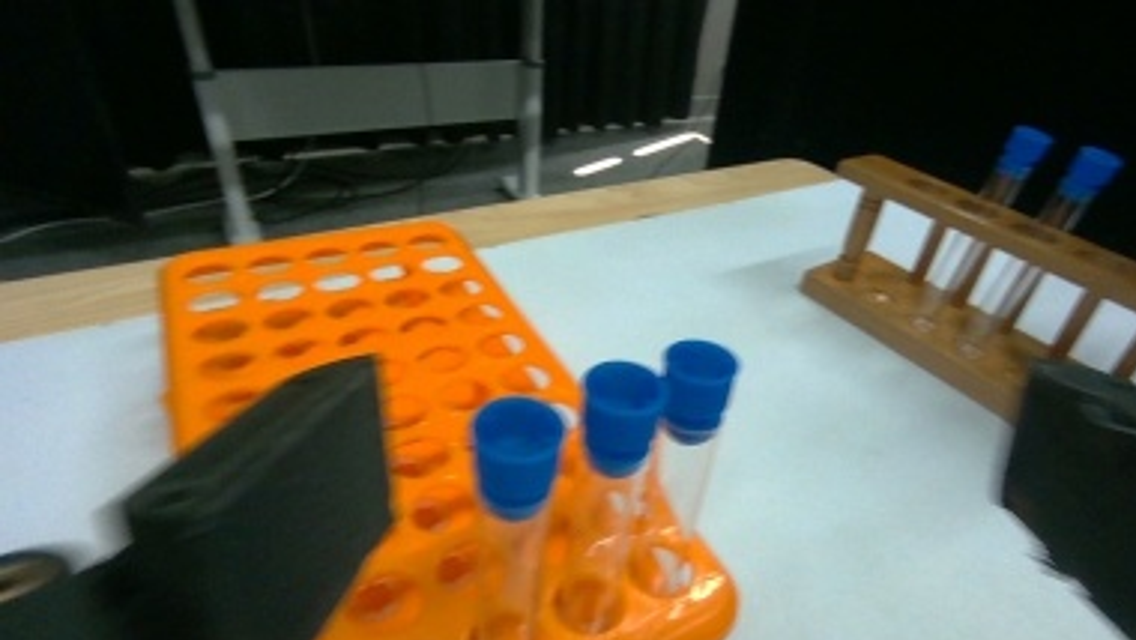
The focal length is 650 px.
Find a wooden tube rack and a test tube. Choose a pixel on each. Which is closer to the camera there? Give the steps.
Wooden tube rack: at (859, 285), depth ≈ 39.6 cm
Test tube: at (515, 426), depth ≈ 11.6 cm
Compare the depths: 11.6 < 39.6
Closer to the camera: test tube
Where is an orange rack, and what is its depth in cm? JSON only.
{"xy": [279, 306], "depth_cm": 25.2}
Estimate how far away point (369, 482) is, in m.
0.08
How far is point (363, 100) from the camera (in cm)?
154.4
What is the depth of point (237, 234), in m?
1.51
